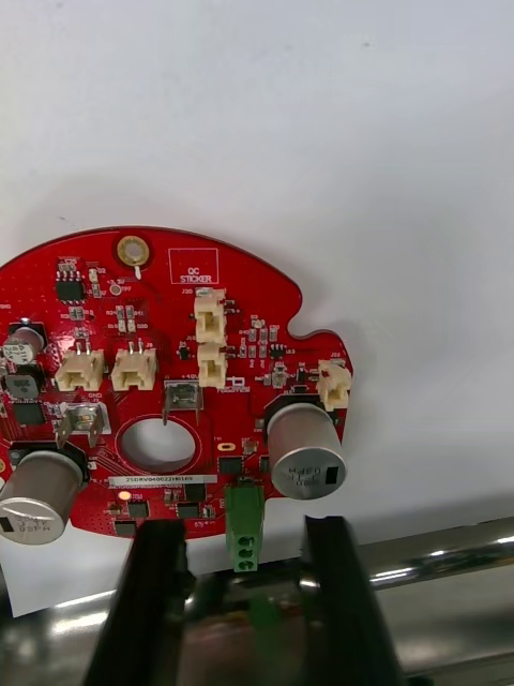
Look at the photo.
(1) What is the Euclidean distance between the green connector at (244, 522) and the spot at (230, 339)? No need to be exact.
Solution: 5 centimetres
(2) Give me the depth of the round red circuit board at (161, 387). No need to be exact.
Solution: 9 centimetres
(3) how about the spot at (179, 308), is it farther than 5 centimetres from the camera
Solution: yes
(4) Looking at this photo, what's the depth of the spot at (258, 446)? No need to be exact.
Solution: 11 centimetres
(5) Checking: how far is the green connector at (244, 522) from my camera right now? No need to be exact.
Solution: 10 centimetres
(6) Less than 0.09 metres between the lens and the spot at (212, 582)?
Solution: no
